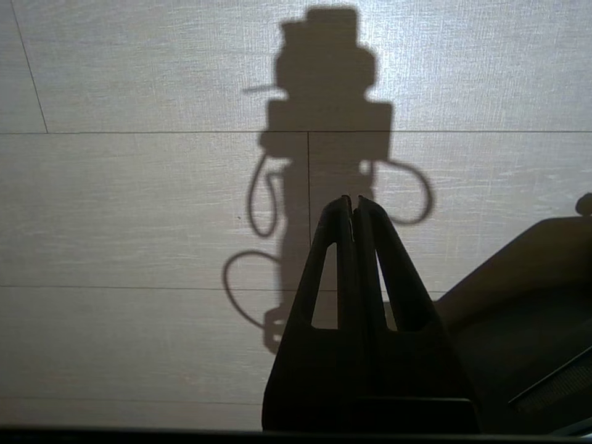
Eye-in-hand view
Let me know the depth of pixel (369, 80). 412 mm
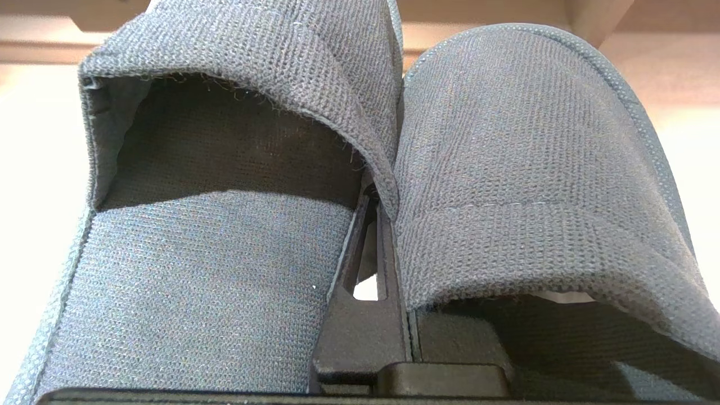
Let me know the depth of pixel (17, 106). 832 mm
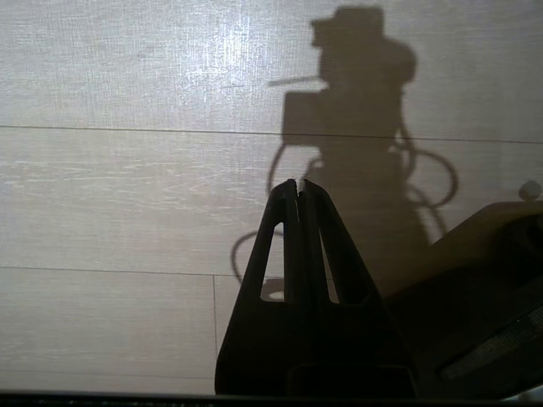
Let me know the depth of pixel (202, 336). 554 mm
